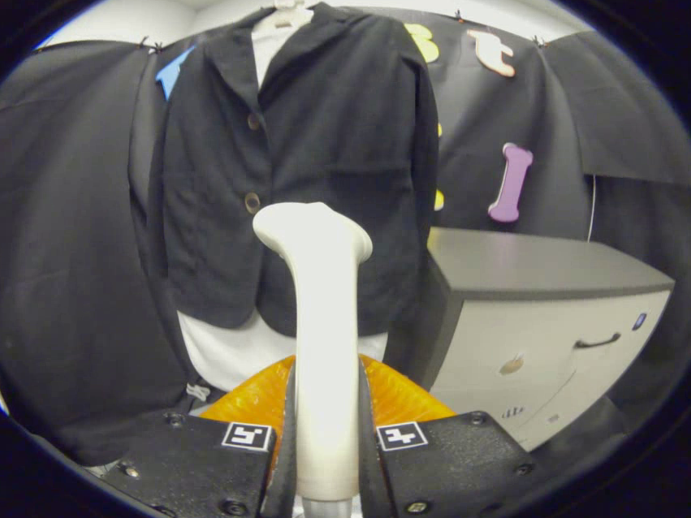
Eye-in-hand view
The camera sees the spot at pixel x=192, y=226 at a depth of 309 millimeters.
From where the picture was taken, the hanging jacket at x=300, y=176 is about 291 millimeters away.
Measured from the camera, the spot at pixel x=200, y=140 is 282 millimeters away.
The image puts the cabinet at x=535, y=314 at a depth of 226 millimeters.
The spot at pixel x=181, y=228 lies at roughly 313 millimeters from the camera.
Given the spot at pixel x=211, y=394 and the spot at pixel x=490, y=225, the farther one from the lens is the spot at pixel x=211, y=394.
From where the picture was taken, the spot at pixel x=321, y=75 is about 259 millimeters away.
The range from the camera to the spot at pixel x=458, y=293 is 233 millimeters.
